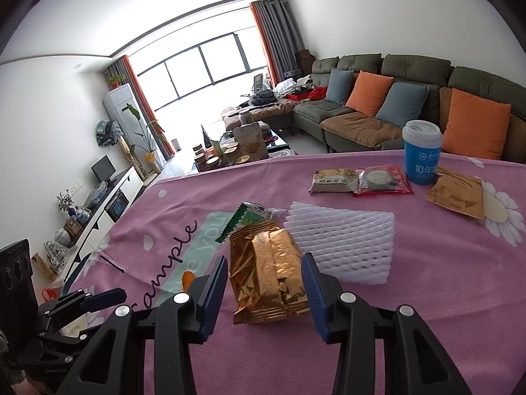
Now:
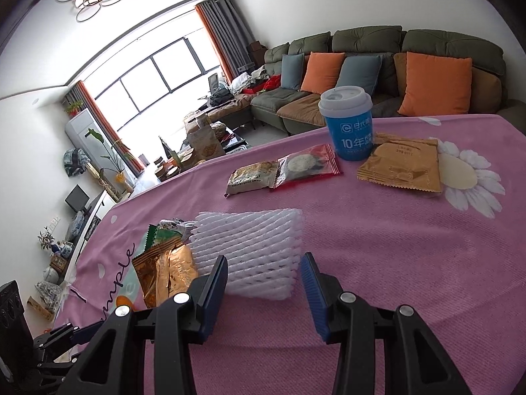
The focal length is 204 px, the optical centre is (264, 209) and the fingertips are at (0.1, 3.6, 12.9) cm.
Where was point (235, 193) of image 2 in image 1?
[318, 191]
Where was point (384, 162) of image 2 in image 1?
[446, 190]
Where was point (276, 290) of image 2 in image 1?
[377, 276]
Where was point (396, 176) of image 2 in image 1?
[454, 203]
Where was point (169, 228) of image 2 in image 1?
[255, 211]
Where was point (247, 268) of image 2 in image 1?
[352, 255]
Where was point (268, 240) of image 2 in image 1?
[371, 234]
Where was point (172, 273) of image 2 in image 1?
[276, 253]
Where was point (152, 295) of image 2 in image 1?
[245, 273]
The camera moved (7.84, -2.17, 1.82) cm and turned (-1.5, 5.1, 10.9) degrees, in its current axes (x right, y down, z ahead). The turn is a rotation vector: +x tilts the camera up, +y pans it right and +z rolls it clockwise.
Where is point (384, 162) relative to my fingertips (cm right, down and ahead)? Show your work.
Match in image 1: (446, 190)
Lens distortion: too large to triangulate
Depth: about 17.6 cm
Right of the camera: about 12.2 cm
Down from the camera: about -4.8 cm
From the fingertips = (right, down, depth) - fingertips = (12.2, -4.8, 17.6) - (0.1, 3.6, 12.9) = (12.1, -8.4, 4.7) cm
Between the fingers? no
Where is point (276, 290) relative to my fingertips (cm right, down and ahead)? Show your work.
Match in image 1: (377, 276)
Lens distortion: too large to triangulate
Depth: about 13.2 cm
Right of the camera: about 0.8 cm
Down from the camera: about 5.5 cm
From the fingertips = (right, down, depth) - fingertips = (0.8, 5.5, 13.2) - (0.1, 3.6, 12.9) = (0.7, 1.9, 0.3) cm
Between the fingers? no
